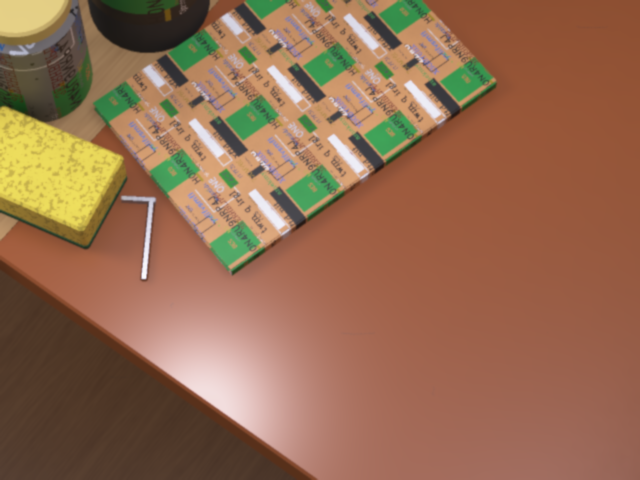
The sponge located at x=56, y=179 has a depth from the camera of 1.22 m.
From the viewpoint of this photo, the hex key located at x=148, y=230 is 1.23 m away.
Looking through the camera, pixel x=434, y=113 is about 1.27 m away.
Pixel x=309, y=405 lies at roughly 1.19 m from the camera.
